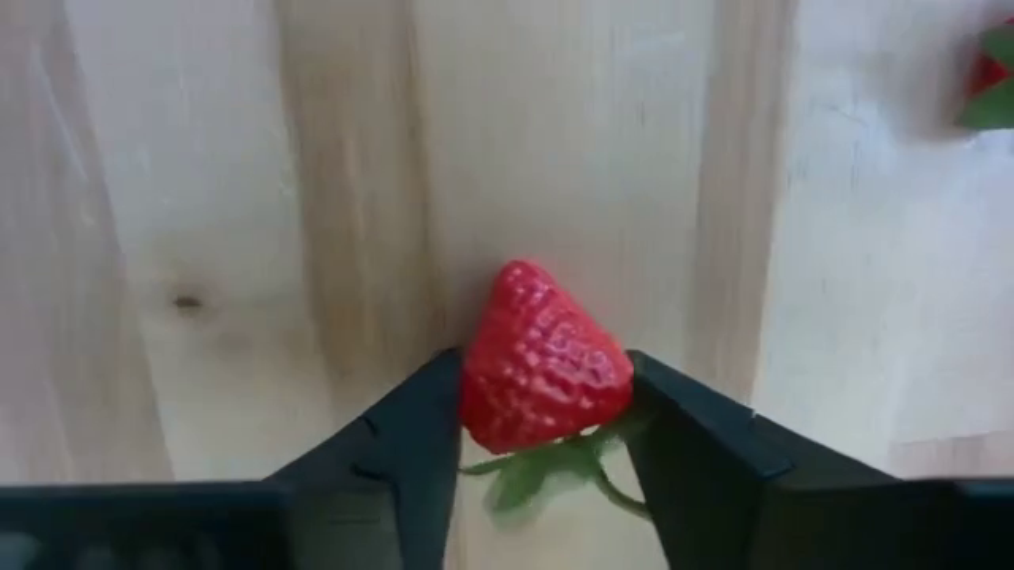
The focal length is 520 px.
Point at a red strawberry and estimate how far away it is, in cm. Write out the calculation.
Position in the image: (547, 387)
Endpoints: (471, 431), (587, 315)
Size in the image = sqrt((587 - 471)^2 + (431 - 315)^2) = 164 px
Physical size ≈ 2.9 cm
Depth = focal length * physical size / size in the image = 520 * 2.9 / 164 = 9.2 cm
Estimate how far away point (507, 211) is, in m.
0.100
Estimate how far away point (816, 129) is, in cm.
10.7
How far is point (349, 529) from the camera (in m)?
0.044
